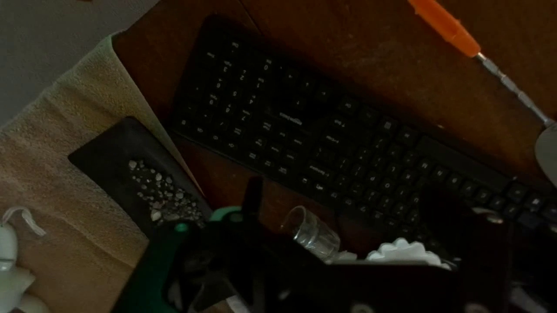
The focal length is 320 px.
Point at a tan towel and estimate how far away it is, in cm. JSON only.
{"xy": [82, 259], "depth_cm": 45.1}
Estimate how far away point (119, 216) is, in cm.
42.3
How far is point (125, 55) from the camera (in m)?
0.354
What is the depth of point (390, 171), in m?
0.352
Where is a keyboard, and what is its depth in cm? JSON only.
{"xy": [262, 109], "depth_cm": 34.3}
